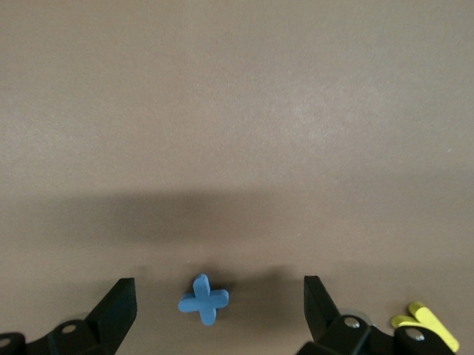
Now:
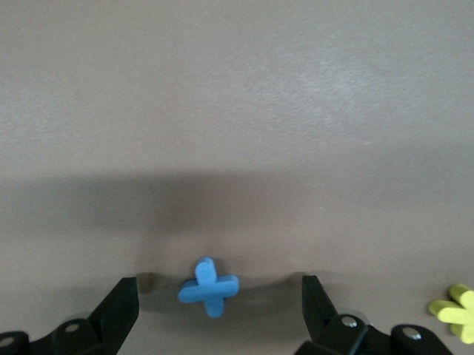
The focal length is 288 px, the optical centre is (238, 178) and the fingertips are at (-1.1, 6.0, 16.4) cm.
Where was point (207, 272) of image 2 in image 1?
[203, 287]
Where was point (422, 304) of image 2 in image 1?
[385, 318]
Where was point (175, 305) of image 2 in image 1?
[173, 306]
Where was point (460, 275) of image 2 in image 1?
[418, 294]
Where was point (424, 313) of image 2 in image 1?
[387, 326]
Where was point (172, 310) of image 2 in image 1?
[170, 310]
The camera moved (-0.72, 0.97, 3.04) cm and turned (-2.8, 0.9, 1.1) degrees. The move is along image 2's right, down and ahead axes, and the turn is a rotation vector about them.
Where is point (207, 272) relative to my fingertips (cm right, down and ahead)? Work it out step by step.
In image 1: (203, 287)
Lens distortion: small
Without the rotation = (203, 287) rotated by (2.8, -0.9, -1.1) degrees = (201, 272)
Disparity in x = 201 − 207 = -6 px, too small to triangulate
Estimated depth ≈ 14.1 cm
Right of the camera = (x − centre x) × depth ÷ focal length = (207 − 238) × 14.1 ÷ 288 = -1.5 cm
Down from the camera = (y − centre y) × depth ÷ focal length = (272 − 178) × 14.1 ÷ 288 = 4.6 cm
Offset = (right, down, depth) − fingertips = (-1.5, 4.6, 14.1) − (-1.1, 6.0, 16.4) = (-0.4, -1.4, -2.3) cm
Between the fingers? maybe
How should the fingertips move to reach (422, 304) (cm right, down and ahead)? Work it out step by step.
In image 1: (385, 318)
Lens distortion: small
Without the rotation = (385, 318) rotated by (2.8, -0.9, -1.1) degrees = (379, 297)
Disparity in x = 379 − 422 = -43 px
Pixels from centre = 379 − 238 = 141 px
Depth = (focal length × move right − pixels from centre × move ahead) ÷ disparity = (288 × (-0.72) − 141 × 3.04) ÷ (-43) = (-207.36 − 428.64) ÷ (-43) = -636 ÷ (-43) = 14.8 cm
Right of the camera ≈ 9.6 cm
Down from the camera ≈ 6.6 cm
Offset = (right, down, depth) − fingertips = (9.6, 6.6, 14.8) − (-1.1, 6.0, 16.4) = (10.7, 0.6, -1.6) cm
Between the fingers? no
